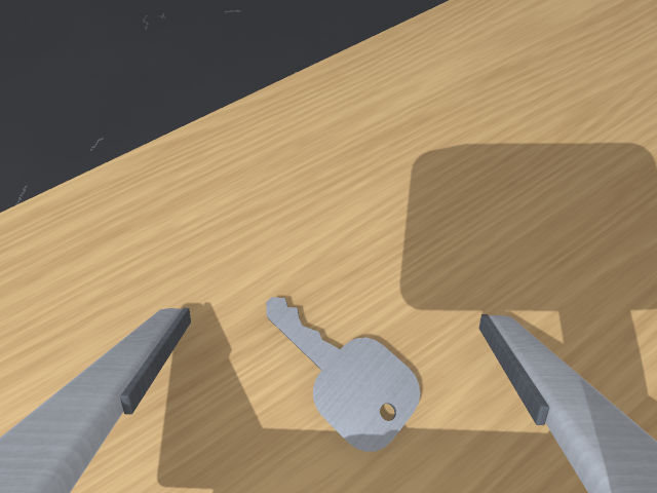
Operator question: is point column 524, row 146 to the gripper's left in this view? (yes/no)
Answer: No
Operator question: is point column 72, row 46 to the gripper's left in this view? (yes/no)
Answer: Yes
How far should the fingers shift up or down, in the wrist frame, to be in line with the key at column 352, row 381 (cm)?
Answer: Down: 1.2cm
Lateral offset, tool tip to the key at column 352, row 381 (cm)?
Answer: Right: 0.5cm
Give me the in-plane correction for aiming the gripper at point column 321, row 240. Give it in cm.
Answer: Left: 0.4cm, up: 1.3cm
If the end effector travels 3.8cm straight along where it's pointed, does it stop short of point column 321, row 240? (yes/no)
Answer: No
